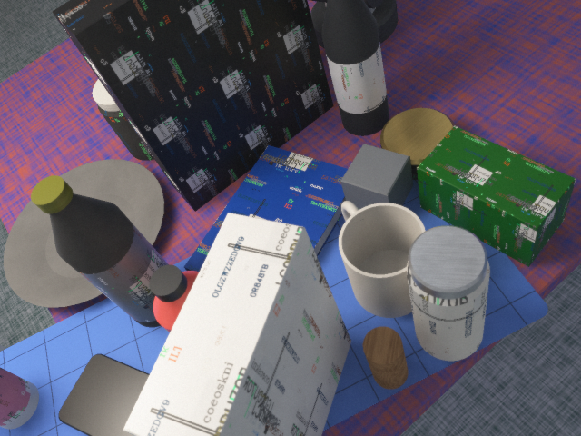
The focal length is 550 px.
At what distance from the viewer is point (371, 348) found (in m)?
0.458

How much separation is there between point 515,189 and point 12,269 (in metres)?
0.583

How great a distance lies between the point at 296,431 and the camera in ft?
1.401

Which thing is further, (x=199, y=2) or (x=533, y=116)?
(x=533, y=116)

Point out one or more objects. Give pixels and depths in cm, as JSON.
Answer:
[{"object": "block", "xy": [378, 177], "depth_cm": 57.2}, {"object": "mug", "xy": [379, 252], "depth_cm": 58.1}, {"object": "box", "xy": [494, 193], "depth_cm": 50.8}]

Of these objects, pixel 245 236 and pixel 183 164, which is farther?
pixel 183 164

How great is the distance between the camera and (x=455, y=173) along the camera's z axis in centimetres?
53.1

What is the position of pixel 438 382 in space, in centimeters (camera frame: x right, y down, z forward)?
(13.4, 15.0, 49.8)

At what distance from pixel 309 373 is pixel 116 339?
0.885ft

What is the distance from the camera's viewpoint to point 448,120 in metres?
0.617

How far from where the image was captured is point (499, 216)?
0.507m

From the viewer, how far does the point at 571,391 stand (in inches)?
45.51

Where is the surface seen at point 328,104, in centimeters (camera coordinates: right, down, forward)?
(4.9, -14.7, 71.3)

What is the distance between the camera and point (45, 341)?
626 mm

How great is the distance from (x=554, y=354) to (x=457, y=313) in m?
0.939

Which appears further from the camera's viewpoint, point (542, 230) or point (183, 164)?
point (183, 164)

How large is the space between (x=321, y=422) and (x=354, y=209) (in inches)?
7.81

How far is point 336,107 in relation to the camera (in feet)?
2.364
